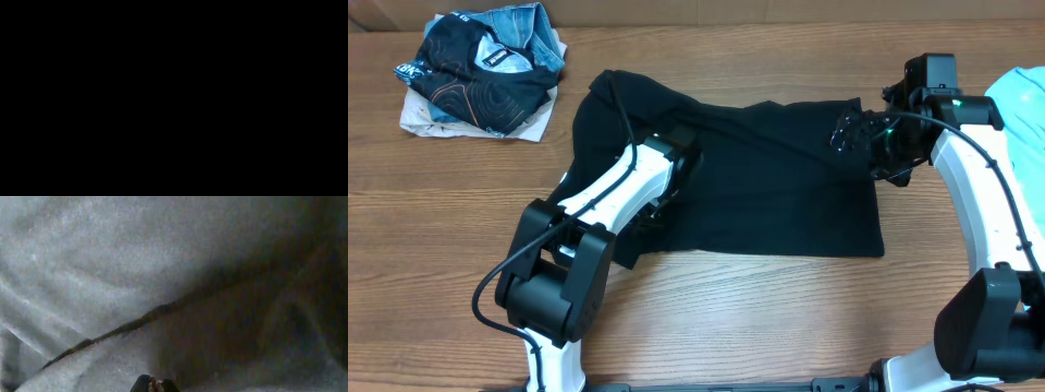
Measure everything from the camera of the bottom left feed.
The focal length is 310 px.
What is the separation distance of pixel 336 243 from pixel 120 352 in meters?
0.090

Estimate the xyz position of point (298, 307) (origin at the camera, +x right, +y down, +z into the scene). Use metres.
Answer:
(0.037, 0.004, 0.093)

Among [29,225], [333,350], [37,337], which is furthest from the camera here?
[37,337]

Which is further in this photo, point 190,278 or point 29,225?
point 29,225

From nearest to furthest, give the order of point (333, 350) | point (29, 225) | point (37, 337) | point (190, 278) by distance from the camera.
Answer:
point (333, 350), point (190, 278), point (29, 225), point (37, 337)

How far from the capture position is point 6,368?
0.580ft

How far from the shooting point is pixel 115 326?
0.140 metres

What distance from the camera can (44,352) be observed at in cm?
16.9

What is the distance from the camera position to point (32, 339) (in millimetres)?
169

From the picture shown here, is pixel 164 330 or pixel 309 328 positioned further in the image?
pixel 164 330

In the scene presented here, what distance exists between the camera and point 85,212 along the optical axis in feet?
0.391

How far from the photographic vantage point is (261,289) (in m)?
0.102

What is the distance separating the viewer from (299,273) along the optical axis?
0.095 metres

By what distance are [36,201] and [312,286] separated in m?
0.115

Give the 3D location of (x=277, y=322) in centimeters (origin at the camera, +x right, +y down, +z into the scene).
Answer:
(3.2, 0.9, 9.7)

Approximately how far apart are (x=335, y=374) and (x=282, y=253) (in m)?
0.039

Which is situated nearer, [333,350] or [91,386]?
[333,350]

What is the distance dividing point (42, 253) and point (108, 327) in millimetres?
46

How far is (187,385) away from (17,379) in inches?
4.57

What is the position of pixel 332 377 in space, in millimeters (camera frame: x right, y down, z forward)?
(46, 24, 92)

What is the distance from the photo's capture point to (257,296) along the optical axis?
10.2cm

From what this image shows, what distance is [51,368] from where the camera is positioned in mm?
153
